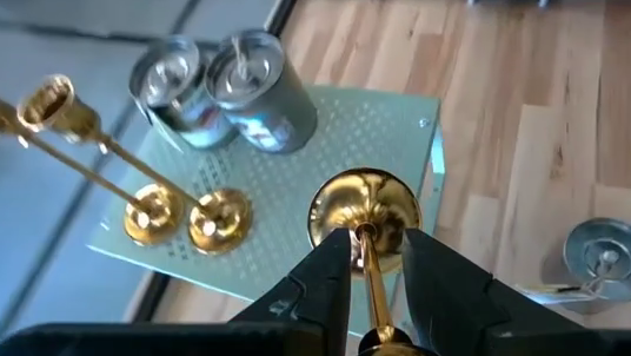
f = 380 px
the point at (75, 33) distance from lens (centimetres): 239.6
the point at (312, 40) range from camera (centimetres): 66.3
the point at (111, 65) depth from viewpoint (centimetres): 216.8
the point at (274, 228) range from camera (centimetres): 35.6
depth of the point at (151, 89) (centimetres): 35.1
